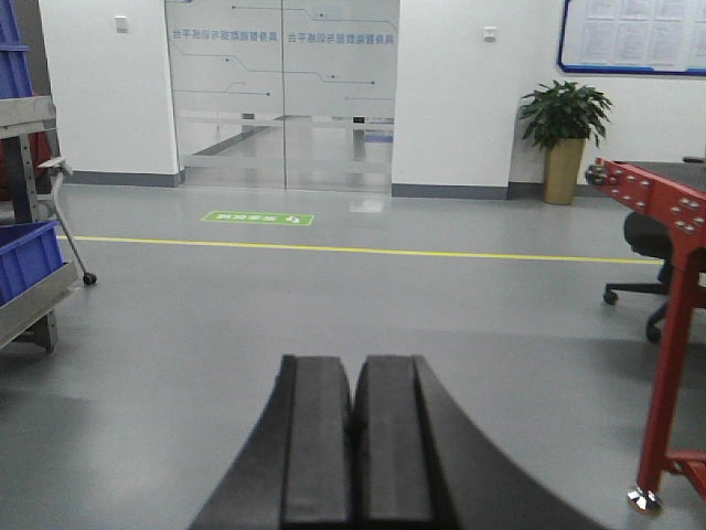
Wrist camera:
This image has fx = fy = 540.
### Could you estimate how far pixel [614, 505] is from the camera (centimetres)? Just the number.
134.7

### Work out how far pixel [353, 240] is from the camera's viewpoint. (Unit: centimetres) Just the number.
334.0

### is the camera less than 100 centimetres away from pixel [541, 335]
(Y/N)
N

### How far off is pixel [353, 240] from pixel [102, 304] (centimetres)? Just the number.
148.2

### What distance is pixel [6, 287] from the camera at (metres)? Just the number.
1.519

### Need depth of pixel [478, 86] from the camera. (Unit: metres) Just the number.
4.266

